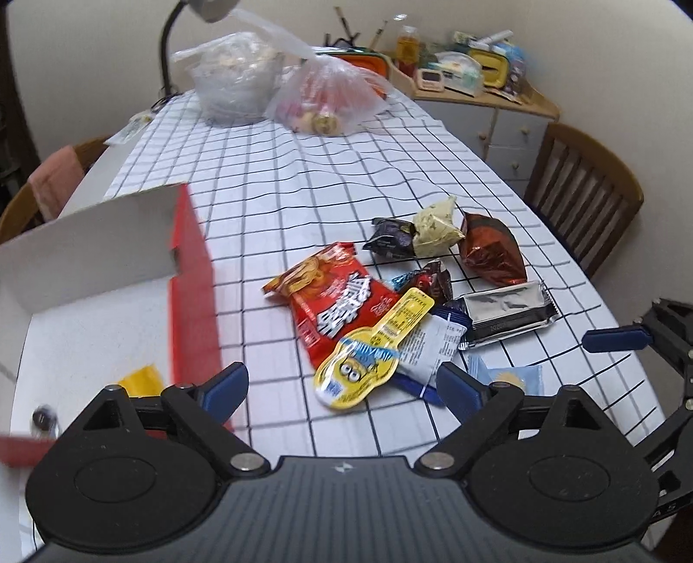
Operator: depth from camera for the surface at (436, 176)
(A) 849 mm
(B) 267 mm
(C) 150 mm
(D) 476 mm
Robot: D
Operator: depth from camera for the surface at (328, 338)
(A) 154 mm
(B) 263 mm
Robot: B
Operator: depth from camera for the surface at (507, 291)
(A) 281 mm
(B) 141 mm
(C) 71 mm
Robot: A
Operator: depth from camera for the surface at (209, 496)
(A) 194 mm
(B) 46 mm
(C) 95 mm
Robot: B
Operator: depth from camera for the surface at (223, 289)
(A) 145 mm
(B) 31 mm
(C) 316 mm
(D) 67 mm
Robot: C
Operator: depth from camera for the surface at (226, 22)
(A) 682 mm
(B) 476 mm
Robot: A
